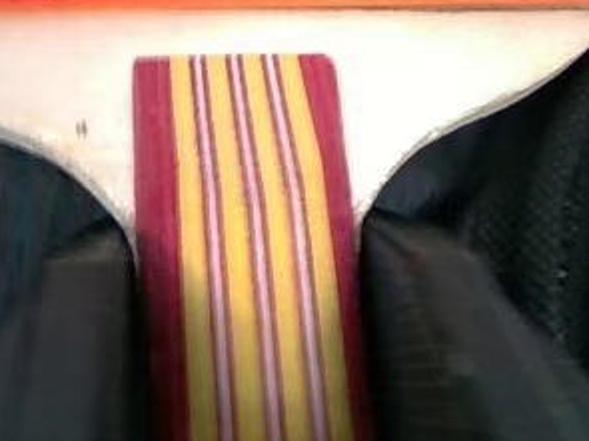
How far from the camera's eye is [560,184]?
11.0 cm

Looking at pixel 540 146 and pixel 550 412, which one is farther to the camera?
pixel 540 146

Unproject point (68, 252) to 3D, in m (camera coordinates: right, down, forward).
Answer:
(-0.023, 0.003, 0.079)

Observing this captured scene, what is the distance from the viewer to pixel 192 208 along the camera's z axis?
86mm

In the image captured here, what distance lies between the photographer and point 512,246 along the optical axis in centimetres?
10.7

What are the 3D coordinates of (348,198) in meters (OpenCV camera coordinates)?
(0.006, -0.003, 0.092)

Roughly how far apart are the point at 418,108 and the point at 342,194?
19 millimetres

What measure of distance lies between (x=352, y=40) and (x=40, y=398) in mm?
63

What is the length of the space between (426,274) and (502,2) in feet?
0.169

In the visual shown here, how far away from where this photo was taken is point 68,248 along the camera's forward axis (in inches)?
3.18

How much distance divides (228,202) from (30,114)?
0.090 feet

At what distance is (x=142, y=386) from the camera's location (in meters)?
0.077

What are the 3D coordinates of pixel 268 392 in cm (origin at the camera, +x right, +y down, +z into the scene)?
(-0.3, 1.7, 7.9)

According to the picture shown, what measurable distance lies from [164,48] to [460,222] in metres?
0.045

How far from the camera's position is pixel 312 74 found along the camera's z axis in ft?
0.322

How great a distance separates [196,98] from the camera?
0.093 m

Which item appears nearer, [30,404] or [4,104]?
[30,404]

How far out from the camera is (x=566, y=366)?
0.070m

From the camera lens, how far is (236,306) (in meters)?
0.082
